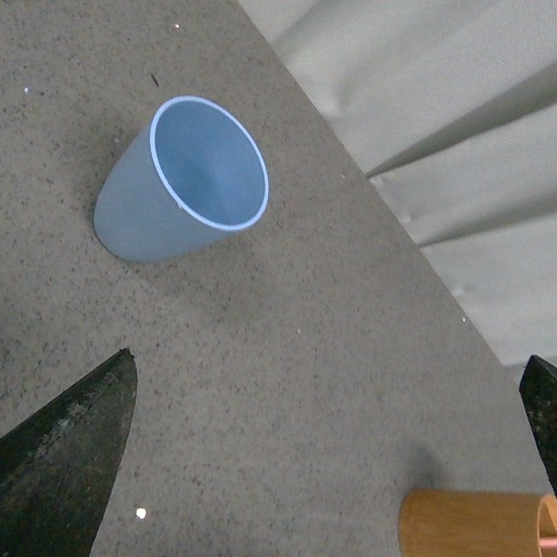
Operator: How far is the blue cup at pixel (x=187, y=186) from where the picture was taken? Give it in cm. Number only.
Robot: 32.1
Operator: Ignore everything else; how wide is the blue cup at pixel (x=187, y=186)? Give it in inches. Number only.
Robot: 2.8
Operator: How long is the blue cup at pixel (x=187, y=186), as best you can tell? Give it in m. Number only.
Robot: 0.112
